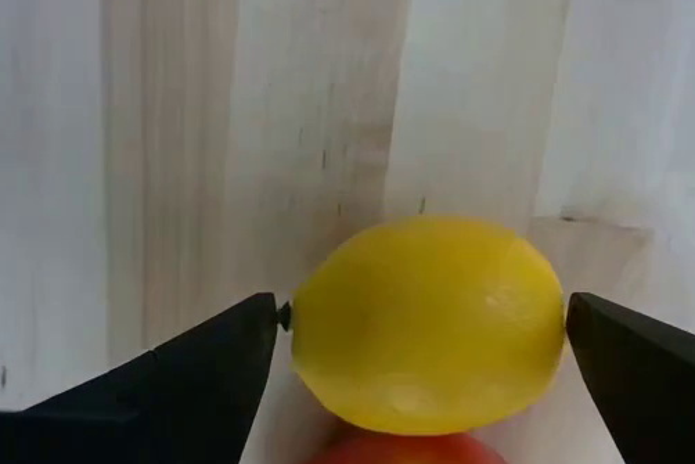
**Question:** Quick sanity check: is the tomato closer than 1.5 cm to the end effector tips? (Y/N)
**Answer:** N

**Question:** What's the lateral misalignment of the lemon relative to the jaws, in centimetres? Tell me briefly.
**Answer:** The left/right gap between the gripper fingers and the lemon measures 0.3 cm left.

